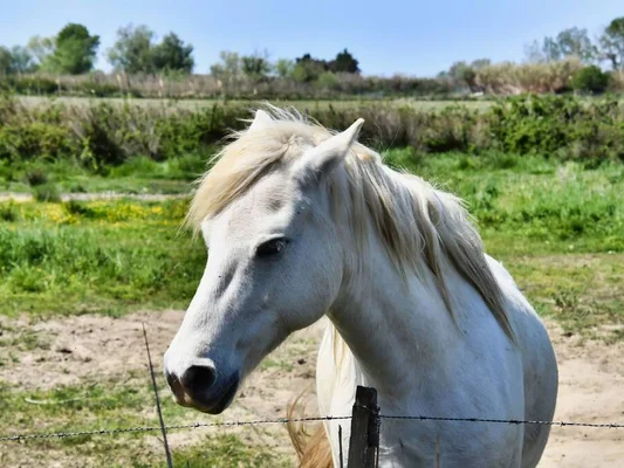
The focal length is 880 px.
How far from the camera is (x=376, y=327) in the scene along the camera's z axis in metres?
2.78

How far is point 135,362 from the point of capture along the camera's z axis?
7.15 meters

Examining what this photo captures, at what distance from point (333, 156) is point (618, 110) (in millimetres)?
21442

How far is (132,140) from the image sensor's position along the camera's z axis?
21388 millimetres

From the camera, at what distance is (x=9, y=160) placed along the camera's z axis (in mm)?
20289

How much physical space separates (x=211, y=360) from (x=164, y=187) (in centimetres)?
1562

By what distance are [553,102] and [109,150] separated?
1132cm

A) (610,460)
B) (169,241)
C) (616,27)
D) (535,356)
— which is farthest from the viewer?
(616,27)

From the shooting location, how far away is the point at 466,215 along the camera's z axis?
134 inches

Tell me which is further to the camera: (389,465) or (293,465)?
(293,465)

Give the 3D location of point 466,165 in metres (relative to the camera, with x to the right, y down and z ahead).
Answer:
(3.51, -1.56, 19.98)

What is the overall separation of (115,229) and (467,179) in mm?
7437

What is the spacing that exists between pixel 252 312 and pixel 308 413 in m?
3.37

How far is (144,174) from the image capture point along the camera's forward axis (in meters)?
19.7

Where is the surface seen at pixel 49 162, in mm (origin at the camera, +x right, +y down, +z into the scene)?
(-6103, -1676, 20546)

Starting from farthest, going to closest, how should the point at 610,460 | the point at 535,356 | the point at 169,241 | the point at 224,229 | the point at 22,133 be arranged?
the point at 22,133 > the point at 169,241 > the point at 610,460 > the point at 535,356 > the point at 224,229

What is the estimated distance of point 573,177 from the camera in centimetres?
1678

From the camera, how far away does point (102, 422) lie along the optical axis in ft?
19.2

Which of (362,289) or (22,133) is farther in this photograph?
(22,133)

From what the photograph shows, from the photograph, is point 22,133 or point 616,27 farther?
point 616,27

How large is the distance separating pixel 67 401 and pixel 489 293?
3945 millimetres

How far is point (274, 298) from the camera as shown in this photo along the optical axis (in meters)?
2.48

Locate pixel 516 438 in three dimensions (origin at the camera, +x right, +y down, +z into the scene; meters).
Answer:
(0.71, 0.71, 3.06)
